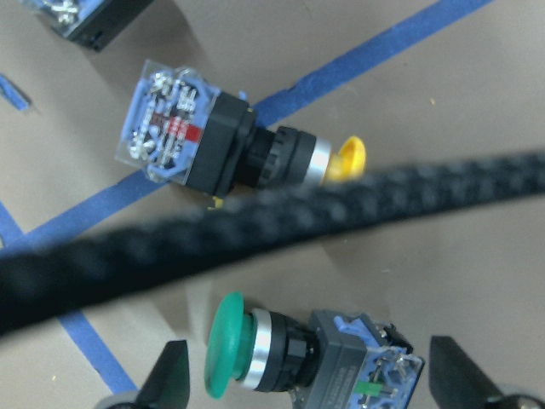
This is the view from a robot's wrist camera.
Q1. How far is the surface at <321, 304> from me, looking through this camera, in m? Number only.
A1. 0.169

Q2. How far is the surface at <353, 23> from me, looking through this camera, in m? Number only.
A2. 0.150

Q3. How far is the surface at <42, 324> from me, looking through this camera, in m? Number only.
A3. 0.159

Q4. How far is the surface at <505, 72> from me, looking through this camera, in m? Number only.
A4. 0.158

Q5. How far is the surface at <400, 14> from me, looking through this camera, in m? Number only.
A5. 0.151

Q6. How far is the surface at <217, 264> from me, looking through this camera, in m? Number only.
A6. 0.160

